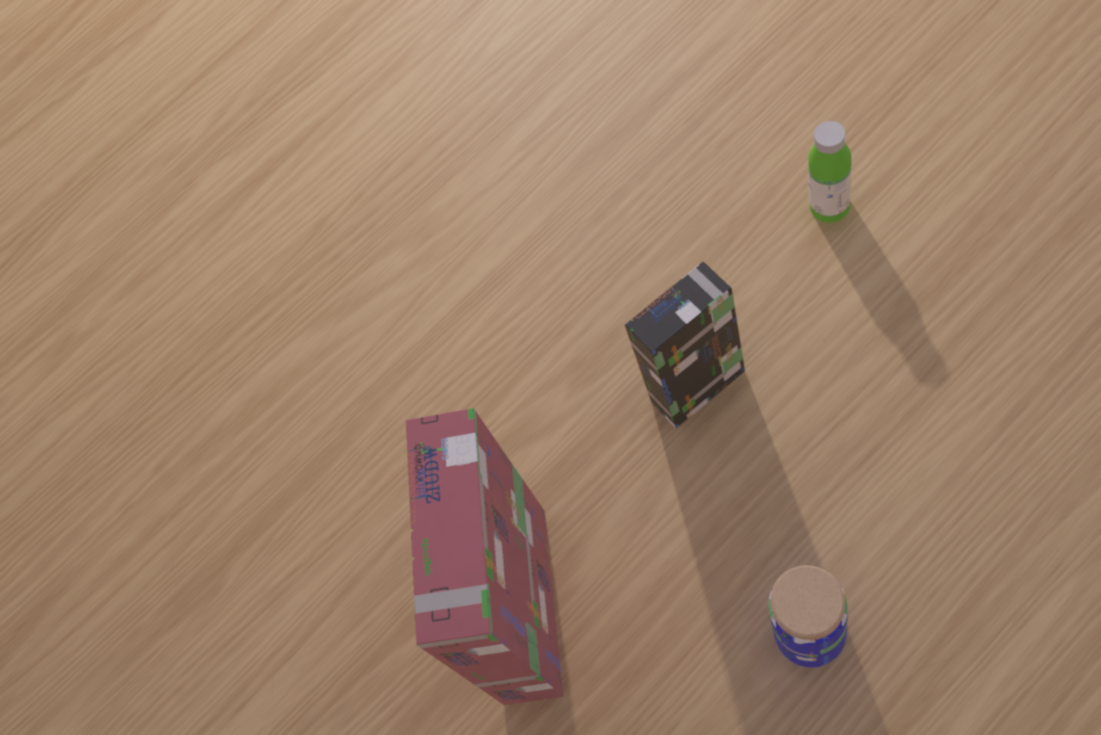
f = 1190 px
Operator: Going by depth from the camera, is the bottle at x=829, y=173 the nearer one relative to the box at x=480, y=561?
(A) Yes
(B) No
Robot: B
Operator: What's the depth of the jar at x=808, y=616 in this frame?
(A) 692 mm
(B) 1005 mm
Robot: B
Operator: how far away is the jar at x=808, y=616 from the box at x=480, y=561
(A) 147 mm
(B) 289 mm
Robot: B
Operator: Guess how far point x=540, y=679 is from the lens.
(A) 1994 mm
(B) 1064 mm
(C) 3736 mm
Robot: B
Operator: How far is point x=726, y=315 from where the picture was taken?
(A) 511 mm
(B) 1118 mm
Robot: B
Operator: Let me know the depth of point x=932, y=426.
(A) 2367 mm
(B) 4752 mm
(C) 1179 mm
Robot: C
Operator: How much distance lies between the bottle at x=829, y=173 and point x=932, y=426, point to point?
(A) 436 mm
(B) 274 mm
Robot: B
